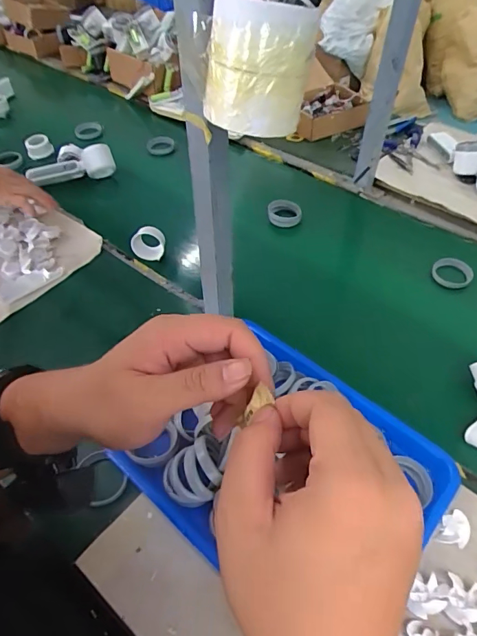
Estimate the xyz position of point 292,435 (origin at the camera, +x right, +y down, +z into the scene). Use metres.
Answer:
(0.029, 0.064, 0.240)

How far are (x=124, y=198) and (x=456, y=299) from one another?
721 millimetres

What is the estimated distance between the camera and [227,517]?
0.196 metres

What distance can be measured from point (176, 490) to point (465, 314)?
1.675 ft

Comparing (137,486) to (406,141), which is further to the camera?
(406,141)

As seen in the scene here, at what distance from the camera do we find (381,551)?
0.168 m

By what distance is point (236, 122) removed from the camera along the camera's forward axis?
355mm

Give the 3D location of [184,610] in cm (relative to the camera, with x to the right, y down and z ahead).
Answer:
(-5.1, 27.7, 41.6)

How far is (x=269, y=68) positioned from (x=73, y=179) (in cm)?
76.8

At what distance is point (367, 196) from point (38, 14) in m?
1.407

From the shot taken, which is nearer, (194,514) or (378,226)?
(194,514)

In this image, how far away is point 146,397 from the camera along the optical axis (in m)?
0.249

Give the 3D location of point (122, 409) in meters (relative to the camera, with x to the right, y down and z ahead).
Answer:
(-0.066, 0.052, 0.252)

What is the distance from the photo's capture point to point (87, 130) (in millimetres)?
1125

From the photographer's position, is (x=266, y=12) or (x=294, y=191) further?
(x=294, y=191)

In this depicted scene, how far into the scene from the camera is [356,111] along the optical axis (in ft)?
3.353

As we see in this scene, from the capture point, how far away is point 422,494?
452mm

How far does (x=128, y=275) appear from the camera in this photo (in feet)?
2.414

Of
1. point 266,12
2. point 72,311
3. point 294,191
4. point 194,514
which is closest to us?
point 266,12

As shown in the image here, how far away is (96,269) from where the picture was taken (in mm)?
752

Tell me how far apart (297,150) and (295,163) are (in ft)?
0.241

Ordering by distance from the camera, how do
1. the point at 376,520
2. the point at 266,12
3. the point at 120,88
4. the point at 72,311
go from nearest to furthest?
the point at 376,520
the point at 266,12
the point at 72,311
the point at 120,88

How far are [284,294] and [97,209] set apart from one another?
0.510 m
